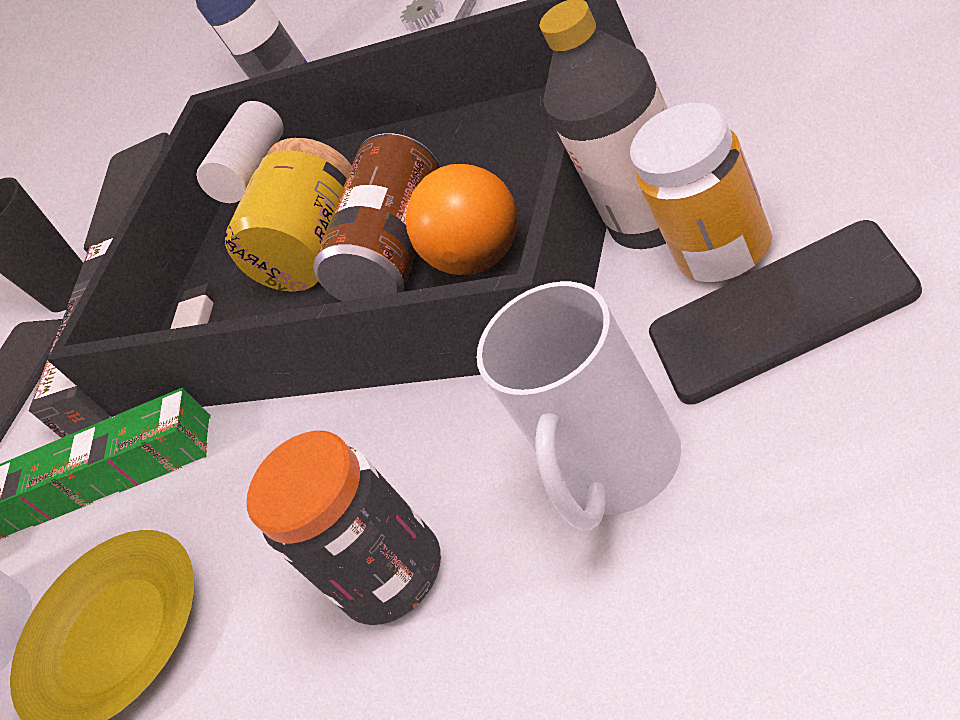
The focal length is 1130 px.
Q: depth from camera for the plate at <103, 629>
A: Roughly 29.2 inches
Q: dist the box at <102, 460> to the plate at <103, 629>?
A: Roughly 4.8 inches
Q: Need the farther of the mug at <583, 408> and the box at <102, 460> from the camera.
A: The box
Q: Tell me the distance from the viewpoint to the jar at <701, 192>.
A: Roughly 25.1 inches
